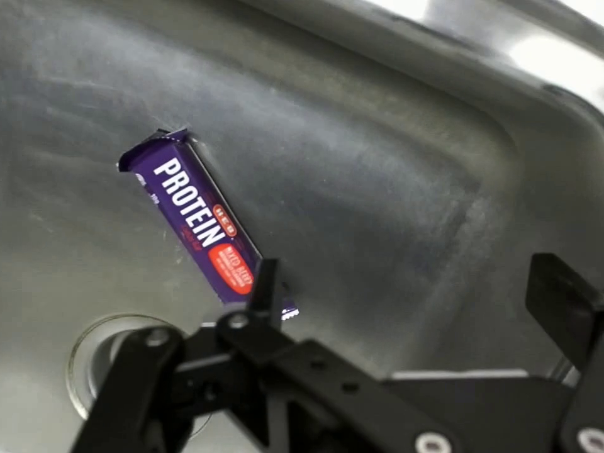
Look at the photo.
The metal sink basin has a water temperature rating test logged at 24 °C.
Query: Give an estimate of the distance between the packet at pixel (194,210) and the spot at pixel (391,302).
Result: approx. 14.3 centimeters
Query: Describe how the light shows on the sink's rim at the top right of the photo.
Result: Bright, white glare reflects off the metal rim at the top right.
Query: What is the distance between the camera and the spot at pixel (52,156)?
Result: approx. 30.5 centimeters
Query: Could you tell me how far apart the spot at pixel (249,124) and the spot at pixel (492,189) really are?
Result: approx. 15.5 centimeters
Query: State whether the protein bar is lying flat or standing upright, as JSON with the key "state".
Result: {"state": "lying flat"}
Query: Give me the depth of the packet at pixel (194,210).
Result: approx. 28.7 centimeters
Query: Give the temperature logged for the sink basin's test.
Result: 24 °C
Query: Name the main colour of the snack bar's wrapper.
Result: The snack bar's wrapper is mainly purple.
